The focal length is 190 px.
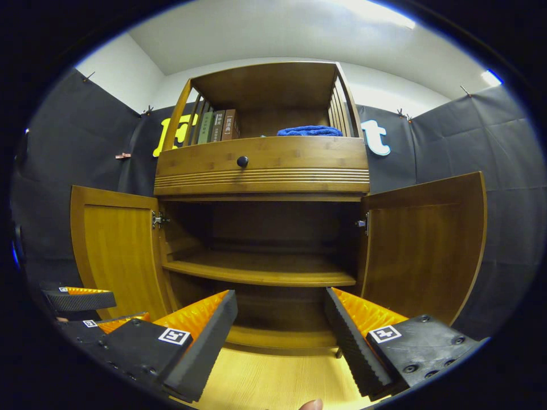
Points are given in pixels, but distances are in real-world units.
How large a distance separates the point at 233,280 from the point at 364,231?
33.7cm

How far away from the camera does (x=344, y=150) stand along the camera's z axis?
37.9 cm

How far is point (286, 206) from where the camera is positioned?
761 millimetres

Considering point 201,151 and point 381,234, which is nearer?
point 381,234

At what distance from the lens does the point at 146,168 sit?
848 mm

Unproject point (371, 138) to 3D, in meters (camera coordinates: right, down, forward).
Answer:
(0.592, -0.466, 0.922)

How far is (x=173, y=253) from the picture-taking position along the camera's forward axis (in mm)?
486

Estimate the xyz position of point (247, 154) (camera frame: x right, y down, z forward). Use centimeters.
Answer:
(-6.0, -13.3, 40.5)

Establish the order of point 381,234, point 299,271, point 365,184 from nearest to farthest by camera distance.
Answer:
point 381,234 < point 365,184 < point 299,271

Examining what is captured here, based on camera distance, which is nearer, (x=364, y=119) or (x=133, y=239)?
(x=133, y=239)

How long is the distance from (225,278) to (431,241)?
17.07 inches

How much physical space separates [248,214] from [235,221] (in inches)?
2.77

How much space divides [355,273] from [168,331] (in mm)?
443

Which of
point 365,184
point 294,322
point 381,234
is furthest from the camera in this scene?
point 294,322

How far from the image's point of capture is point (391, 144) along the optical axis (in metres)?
0.93

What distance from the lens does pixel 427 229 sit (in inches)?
6.84

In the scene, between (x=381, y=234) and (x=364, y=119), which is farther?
(x=364, y=119)

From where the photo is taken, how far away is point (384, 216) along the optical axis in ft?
0.94

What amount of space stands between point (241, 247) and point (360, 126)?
0.68m

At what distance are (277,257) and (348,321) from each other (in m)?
0.55

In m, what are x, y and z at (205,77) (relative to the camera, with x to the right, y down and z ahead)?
(-0.268, -0.566, 0.511)

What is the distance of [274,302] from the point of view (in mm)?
747

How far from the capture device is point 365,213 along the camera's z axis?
36.2cm
